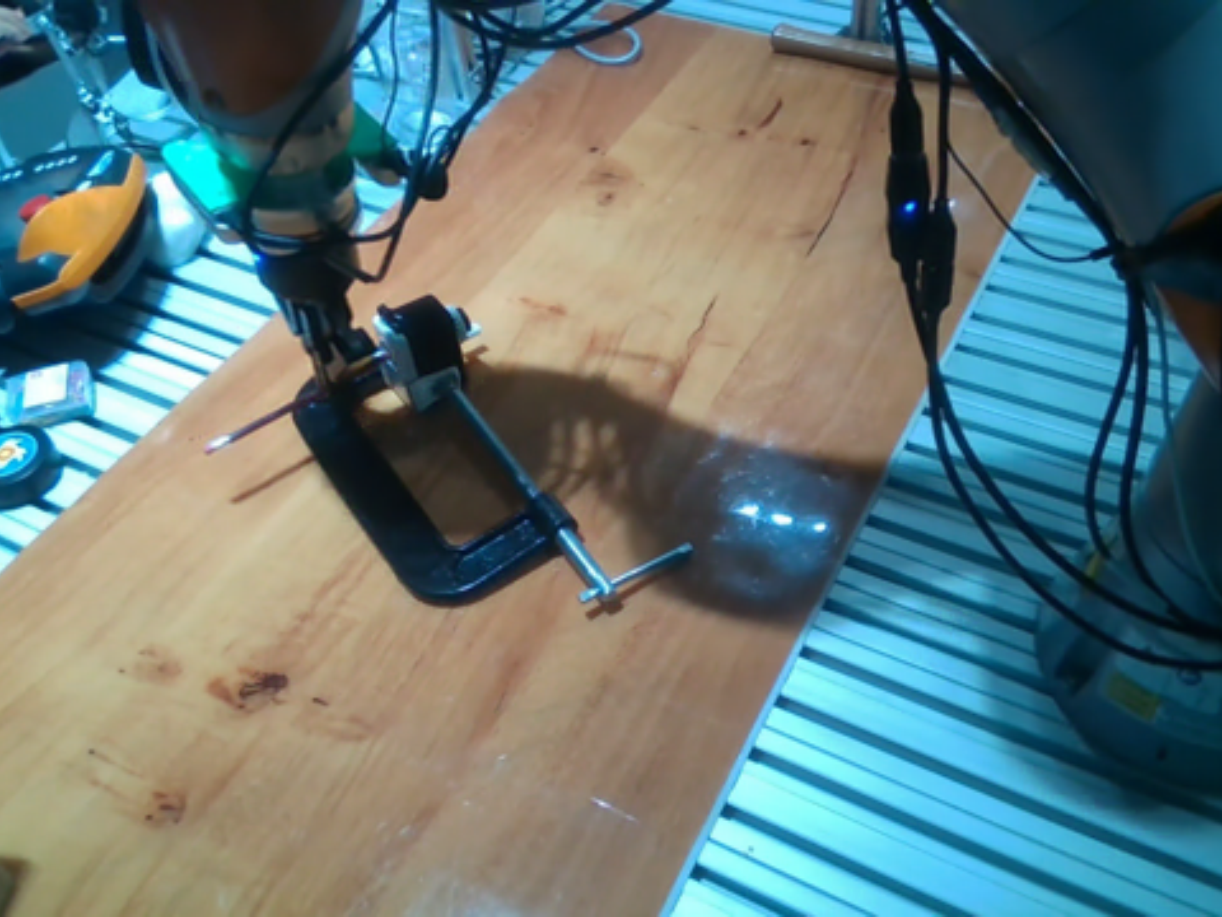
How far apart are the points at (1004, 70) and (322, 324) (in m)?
0.555
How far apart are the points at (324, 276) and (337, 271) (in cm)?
1.0
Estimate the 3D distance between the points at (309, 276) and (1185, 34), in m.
0.602
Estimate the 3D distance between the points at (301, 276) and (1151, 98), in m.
0.588
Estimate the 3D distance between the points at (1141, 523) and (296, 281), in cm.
59.7
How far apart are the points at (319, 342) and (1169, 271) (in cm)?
63.4
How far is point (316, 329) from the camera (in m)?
0.902
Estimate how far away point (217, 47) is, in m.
0.676
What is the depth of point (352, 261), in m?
0.867
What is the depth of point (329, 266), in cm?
84.8
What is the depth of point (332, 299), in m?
0.869
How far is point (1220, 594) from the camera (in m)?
0.669
